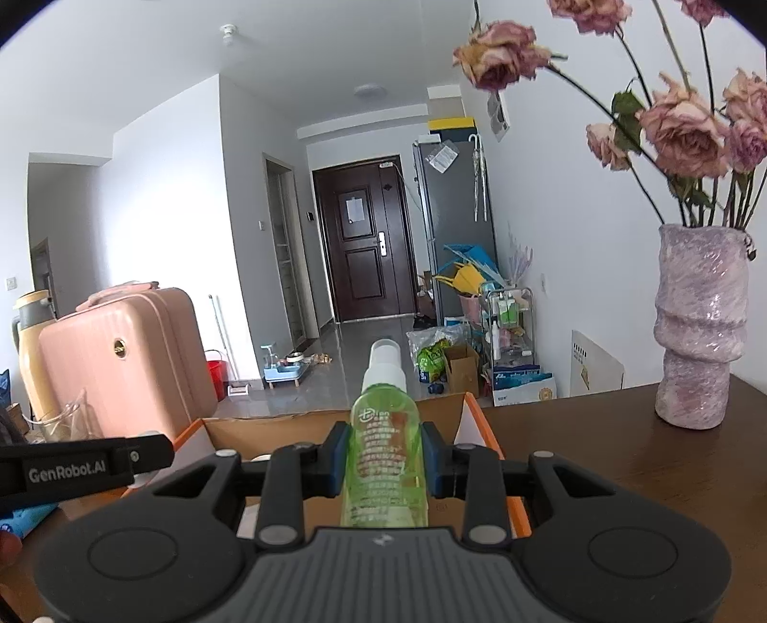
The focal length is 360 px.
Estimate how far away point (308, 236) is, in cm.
409.3
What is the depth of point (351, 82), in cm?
279.7
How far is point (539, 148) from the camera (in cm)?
128.5
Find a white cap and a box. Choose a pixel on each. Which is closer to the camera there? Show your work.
White cap: at (384, 368), depth ≈ 16.4 cm
Box: at (461, 362), depth ≈ 211.4 cm
Comparison: 16.4 < 211.4
Closer: white cap
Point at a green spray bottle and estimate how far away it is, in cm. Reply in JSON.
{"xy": [384, 483], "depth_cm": 10.8}
